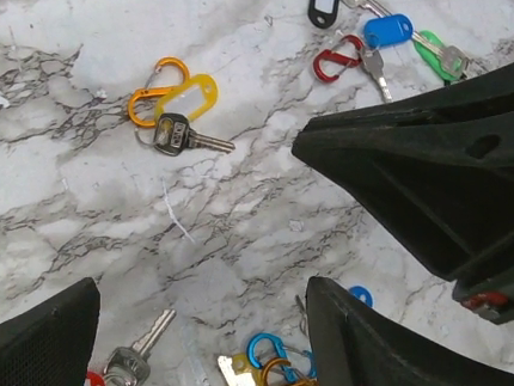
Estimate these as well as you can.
Prompt: Suppose a coordinate system puts the red carabiner located at 329,55 at a lower x than the orange clip located at 145,92. Toward which image side, right or left, does x increase? Format: JSON
Response: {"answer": "left"}

Prompt: After a 180-degree roll of the camera about its lens axis, is the red carabiner located at 329,55 pictured to the right or left of the orange clip located at 145,92? Format: JSON
Response: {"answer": "left"}

